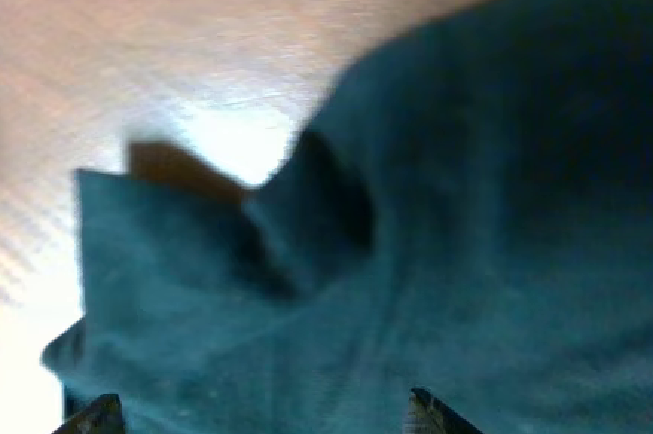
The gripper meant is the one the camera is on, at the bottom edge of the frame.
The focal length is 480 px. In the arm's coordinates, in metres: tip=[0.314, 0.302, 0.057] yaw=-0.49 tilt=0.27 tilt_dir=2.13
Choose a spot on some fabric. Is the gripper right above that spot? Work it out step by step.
Fabric: pixel (481, 250)
Where the gripper would land: (310, 304)
Gap right in the image ≈ 0.050 m
Gap up in the image ≈ 0.021 m
Image right, in the arm's axes = (cos(yaw), sin(yaw)) = (cos(-0.49), sin(-0.49)) = (0.882, -0.471)
Image up, in the arm's axes = (-sin(yaw), cos(yaw)) = (0.471, 0.882)
Move = gap right × image right + gap up × image up = 0.050 × (0.882, -0.471) + 0.021 × (0.471, 0.882) = (0.054, -0.005) m
Target = tip + move = (0.314, 0.302) + (0.054, -0.005) = (0.368, 0.297) m
Distance to move = √(0.054² + (-0.005)²) = 0.054 m
Lined up (within 0.02 m)? 0.054 ≥ 0.02, so no
